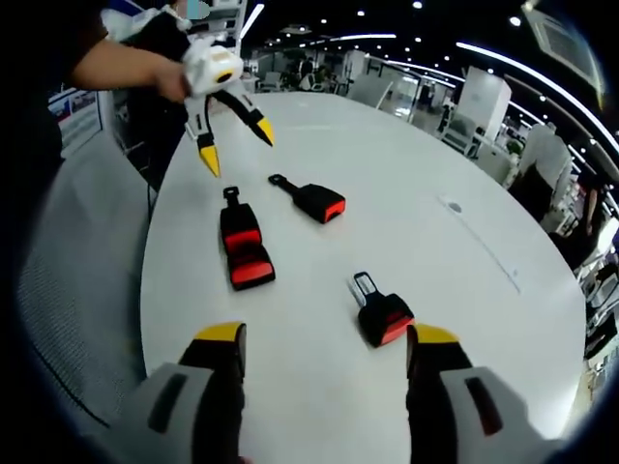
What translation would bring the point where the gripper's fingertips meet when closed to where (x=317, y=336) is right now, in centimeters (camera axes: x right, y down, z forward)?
(-0.3, 3.9, 6.4)

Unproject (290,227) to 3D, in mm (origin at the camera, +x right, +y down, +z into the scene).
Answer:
(-37, -13, 291)

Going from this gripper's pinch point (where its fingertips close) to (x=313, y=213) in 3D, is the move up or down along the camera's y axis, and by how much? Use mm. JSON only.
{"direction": "up", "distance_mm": 96}

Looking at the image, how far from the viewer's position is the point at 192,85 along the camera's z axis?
16.6 centimetres

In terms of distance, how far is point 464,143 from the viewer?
6.506 ft

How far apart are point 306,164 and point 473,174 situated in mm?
684

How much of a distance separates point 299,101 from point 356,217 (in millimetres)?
1063

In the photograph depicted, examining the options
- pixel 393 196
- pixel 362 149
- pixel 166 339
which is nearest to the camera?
pixel 166 339

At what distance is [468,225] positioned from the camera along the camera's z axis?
35.8 cm

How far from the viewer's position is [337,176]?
40.9 centimetres

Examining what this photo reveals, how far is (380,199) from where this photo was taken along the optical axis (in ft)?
1.212

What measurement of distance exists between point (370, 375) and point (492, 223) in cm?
49.7

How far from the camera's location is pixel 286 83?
411.1cm

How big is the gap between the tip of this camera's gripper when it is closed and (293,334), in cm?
7.7

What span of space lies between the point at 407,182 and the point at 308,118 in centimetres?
52.4

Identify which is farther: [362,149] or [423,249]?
[362,149]

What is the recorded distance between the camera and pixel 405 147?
2.090 feet

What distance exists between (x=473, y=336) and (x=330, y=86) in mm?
5923

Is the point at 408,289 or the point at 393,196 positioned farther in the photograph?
the point at 393,196

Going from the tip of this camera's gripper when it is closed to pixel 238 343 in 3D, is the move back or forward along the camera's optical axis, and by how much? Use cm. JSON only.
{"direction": "back", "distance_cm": 4.2}

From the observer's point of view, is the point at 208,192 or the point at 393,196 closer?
the point at 208,192

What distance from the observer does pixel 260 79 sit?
13.025 ft

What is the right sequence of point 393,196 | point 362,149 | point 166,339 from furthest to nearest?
1. point 362,149
2. point 393,196
3. point 166,339

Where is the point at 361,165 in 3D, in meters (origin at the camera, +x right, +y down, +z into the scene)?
(0.107, -0.170, 0.462)

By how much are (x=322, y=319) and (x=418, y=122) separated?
5.079 metres

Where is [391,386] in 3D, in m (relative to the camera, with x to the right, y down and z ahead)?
(0.075, 0.150, 0.155)

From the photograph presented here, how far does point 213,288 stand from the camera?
210 mm
